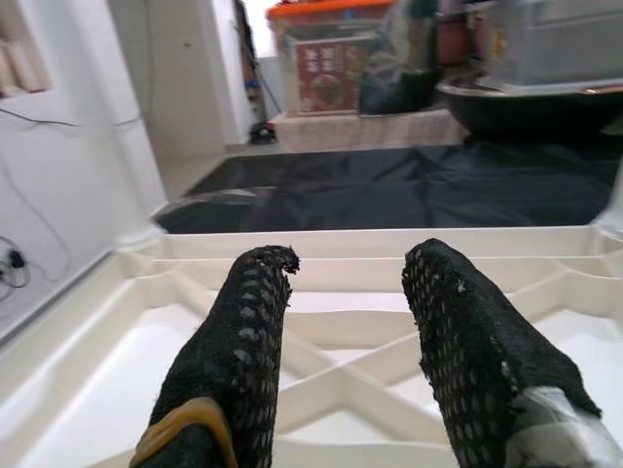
The point at (461, 136) — depth, in centimeters? Format: JSON
Answer:
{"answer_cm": 81.6}
Distance of the point at (30, 337) from the lens, in centimeters? Format: JSON
Answer:
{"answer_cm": 30.9}
At what distance from the camera does the point at (232, 215) appear, in centimeters? Format: JSON
Answer:
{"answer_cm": 53.2}
how far apart the point at (461, 136) and the point at (265, 363)
Use centimeters. Format: JSON
Answer:
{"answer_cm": 84.4}
Which is nearer to us in this shot, the point at (591, 243) or the point at (265, 363)? Format: JSON
Answer:
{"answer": "point at (265, 363)"}
Is the point at (347, 80) farther from the camera than the point at (76, 115)? Format: JSON
Answer:
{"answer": true}
So how far is the point at (347, 80) from the point at (76, 115), in centimeters? Format: JSON
Answer:
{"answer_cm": 81.4}
